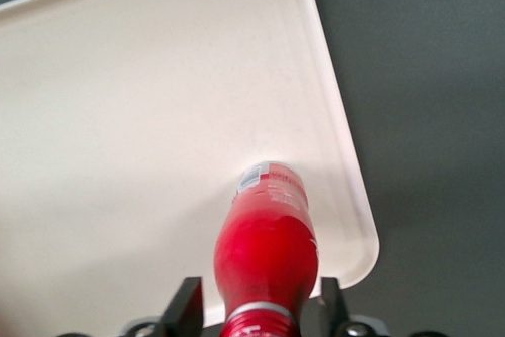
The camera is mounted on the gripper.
The bottle @ <266, 249> is located 1.9 centimeters from the end effector's fingertips.
